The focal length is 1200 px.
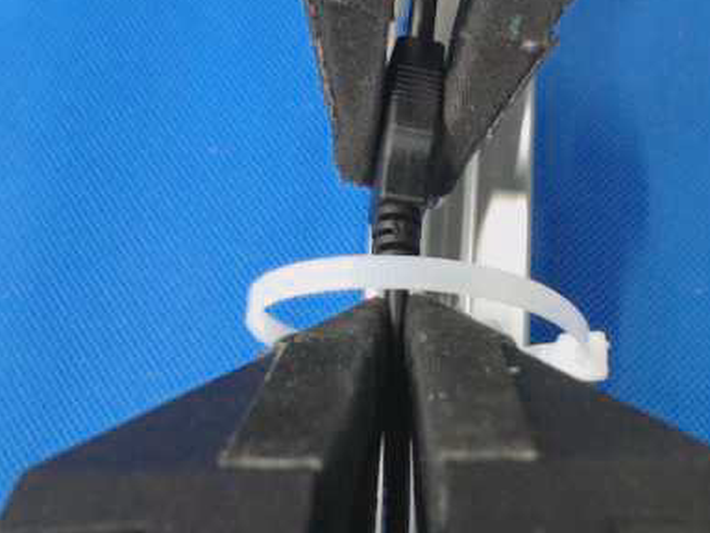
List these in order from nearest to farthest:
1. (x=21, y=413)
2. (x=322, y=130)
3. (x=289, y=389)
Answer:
1. (x=289, y=389)
2. (x=21, y=413)
3. (x=322, y=130)

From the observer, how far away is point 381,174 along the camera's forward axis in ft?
0.49

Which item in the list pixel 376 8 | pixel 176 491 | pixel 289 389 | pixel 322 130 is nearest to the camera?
pixel 176 491

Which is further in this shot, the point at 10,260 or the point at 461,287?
the point at 10,260

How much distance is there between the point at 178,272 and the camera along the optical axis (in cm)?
24.4

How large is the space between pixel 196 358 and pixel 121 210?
0.04m

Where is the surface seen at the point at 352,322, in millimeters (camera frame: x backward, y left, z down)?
(-139, 0, 7)

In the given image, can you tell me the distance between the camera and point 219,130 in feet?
0.85

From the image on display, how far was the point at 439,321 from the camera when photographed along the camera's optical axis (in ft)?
0.45

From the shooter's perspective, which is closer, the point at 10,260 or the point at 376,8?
the point at 376,8

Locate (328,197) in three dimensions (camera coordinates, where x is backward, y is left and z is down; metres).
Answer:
(-0.252, 0.006, -0.015)

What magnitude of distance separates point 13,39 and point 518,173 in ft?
0.40

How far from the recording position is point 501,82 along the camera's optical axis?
0.470ft

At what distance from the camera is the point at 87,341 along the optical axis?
23.7cm

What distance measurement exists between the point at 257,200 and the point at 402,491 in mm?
130

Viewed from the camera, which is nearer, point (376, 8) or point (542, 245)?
point (376, 8)

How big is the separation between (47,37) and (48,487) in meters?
0.20

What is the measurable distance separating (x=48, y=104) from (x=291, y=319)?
73mm

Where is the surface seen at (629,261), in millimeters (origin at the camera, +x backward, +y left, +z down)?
(-245, -56, -1)

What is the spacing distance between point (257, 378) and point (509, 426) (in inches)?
1.09

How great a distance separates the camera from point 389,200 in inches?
5.90

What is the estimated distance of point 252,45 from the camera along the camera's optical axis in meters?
0.27

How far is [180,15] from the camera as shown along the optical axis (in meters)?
0.27
